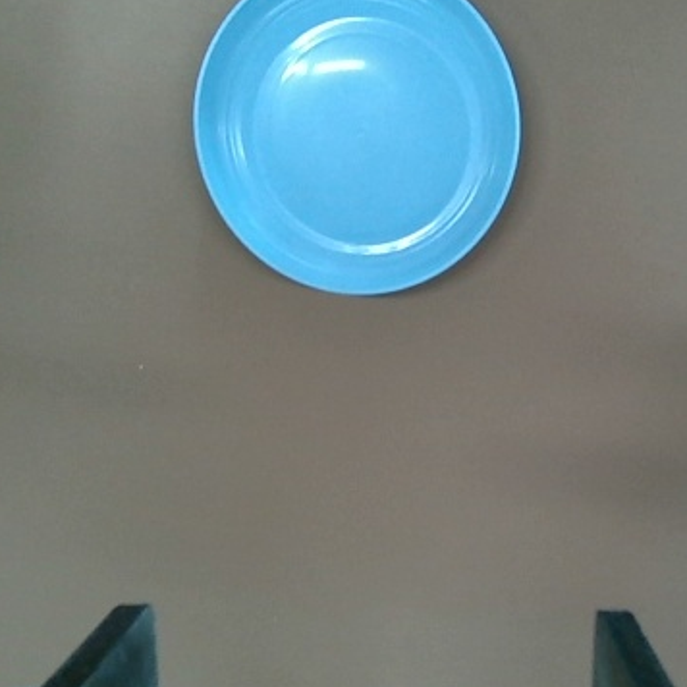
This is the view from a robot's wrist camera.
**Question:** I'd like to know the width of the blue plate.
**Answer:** 0.203 m

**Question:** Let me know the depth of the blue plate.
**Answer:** 0.469 m

